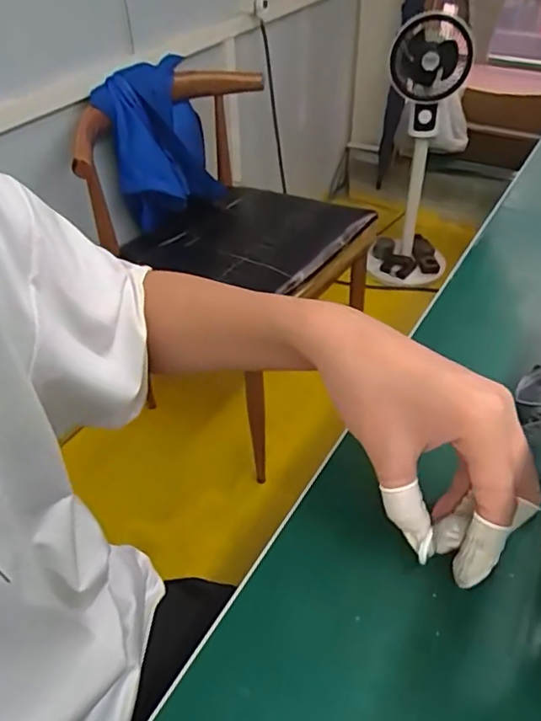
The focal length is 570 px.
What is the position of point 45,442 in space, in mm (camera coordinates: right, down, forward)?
(-138, 50, 347)

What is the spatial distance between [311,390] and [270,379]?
0.11 m

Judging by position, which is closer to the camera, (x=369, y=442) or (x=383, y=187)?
(x=369, y=442)

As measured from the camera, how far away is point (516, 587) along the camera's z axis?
328 mm

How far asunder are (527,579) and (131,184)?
1103mm

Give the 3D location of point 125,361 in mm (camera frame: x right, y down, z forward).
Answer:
(-107, 1, 417)

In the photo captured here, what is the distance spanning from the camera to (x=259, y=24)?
4.859 feet

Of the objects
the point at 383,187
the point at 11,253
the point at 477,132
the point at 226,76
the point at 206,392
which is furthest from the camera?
the point at 383,187

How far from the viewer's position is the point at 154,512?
4.436 ft

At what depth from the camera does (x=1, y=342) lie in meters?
0.29

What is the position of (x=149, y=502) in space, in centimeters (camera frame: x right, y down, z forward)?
(-29.1, 34.2, 136.7)

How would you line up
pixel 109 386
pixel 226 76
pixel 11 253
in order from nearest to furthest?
1. pixel 11 253
2. pixel 109 386
3. pixel 226 76

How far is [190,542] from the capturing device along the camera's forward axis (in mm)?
1310

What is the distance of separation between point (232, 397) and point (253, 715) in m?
1.25

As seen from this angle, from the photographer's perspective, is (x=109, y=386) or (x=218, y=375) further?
(x=218, y=375)

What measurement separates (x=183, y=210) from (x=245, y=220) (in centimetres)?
14.6

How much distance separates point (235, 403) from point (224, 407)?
32 millimetres

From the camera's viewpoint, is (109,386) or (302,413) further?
(302,413)

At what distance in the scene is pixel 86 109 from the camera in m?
1.07

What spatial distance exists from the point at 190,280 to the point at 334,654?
0.910ft

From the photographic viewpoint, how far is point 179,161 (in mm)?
1275

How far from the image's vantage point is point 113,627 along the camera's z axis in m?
0.45

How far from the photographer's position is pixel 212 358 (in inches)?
16.80
